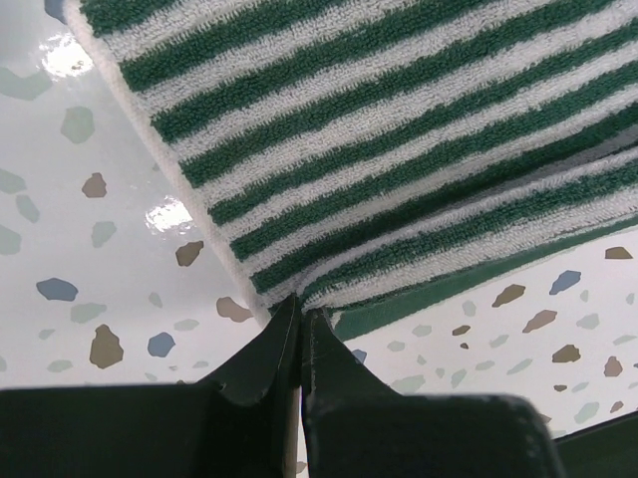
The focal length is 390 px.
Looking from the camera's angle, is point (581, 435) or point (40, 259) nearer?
point (40, 259)

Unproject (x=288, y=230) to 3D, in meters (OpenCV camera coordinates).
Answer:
(-0.016, -0.005, 0.165)

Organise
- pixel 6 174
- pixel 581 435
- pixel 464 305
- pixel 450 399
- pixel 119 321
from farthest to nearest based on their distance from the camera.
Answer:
pixel 581 435 > pixel 464 305 > pixel 119 321 > pixel 6 174 > pixel 450 399

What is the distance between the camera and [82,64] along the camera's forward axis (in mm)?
133

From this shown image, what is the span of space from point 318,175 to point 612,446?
303 mm

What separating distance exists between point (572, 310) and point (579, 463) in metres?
0.150

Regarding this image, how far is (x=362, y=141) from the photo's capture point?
6.02 inches

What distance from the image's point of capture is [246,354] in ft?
0.299

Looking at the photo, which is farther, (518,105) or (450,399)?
(518,105)

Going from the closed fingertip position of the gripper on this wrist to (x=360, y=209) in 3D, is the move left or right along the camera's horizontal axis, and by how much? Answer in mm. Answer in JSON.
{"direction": "right", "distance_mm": 23}

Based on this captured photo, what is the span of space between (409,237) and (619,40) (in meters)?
0.109

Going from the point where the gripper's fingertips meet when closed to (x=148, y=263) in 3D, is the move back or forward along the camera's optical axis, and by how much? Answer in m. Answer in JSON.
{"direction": "forward", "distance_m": 0.021}

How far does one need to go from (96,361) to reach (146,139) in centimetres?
11.6

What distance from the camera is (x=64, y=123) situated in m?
0.140

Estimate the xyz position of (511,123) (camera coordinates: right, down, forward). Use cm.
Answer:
(7.6, -4.8, 15.7)

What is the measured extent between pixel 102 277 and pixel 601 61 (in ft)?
0.734

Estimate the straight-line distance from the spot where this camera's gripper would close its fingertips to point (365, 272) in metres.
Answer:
0.027

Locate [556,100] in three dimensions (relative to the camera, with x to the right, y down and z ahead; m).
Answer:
(0.093, -0.057, 0.155)

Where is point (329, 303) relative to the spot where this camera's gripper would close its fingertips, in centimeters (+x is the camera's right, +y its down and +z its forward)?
(1.0, -0.1, 0.3)

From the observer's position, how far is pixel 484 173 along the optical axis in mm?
166

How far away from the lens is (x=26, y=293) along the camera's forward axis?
0.548ft

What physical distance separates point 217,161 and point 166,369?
114 mm

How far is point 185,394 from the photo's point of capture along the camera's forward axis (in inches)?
1.30

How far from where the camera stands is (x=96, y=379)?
7.58 inches

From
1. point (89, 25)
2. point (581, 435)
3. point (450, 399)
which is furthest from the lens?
point (581, 435)

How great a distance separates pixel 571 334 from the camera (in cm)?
22.7
